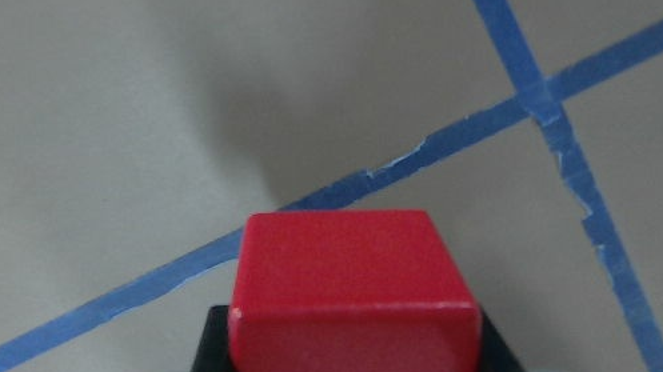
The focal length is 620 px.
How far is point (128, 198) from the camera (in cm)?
22.0
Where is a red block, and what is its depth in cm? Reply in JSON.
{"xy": [355, 316], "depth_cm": 11.8}
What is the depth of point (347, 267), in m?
0.132
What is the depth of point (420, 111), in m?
0.212
